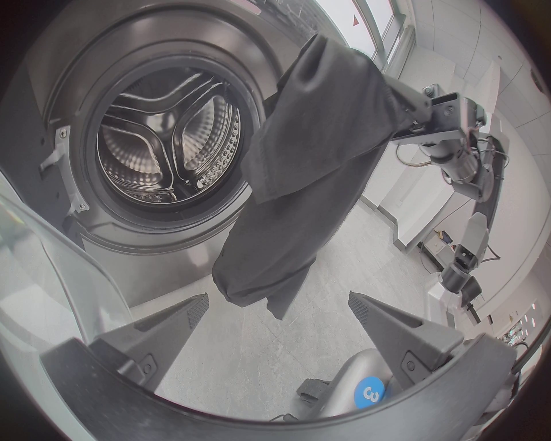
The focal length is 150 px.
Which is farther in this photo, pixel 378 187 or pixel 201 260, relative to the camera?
pixel 378 187

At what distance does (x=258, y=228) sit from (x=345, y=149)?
3.93 inches

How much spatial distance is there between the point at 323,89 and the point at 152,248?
0.39 meters

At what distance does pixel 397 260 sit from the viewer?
4.064ft

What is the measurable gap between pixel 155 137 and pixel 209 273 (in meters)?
0.51

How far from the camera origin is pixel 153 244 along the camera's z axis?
268 mm

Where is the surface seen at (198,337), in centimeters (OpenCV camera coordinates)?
(-24.2, 36.9, 36.1)

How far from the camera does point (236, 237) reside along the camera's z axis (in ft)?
0.51

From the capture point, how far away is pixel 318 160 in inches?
3.72

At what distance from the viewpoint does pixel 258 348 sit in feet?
1.32

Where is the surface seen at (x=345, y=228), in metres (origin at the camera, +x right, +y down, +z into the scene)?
(0.627, 0.073, 1.263)

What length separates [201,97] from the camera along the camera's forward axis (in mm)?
358

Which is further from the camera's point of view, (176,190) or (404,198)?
(404,198)

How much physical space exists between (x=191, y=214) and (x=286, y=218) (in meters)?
0.28

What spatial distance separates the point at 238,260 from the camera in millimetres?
162

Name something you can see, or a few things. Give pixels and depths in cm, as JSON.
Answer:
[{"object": "garment", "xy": [304, 172], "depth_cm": 9.7}]

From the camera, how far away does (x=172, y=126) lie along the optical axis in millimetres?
351

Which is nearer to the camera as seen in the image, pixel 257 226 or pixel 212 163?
pixel 257 226
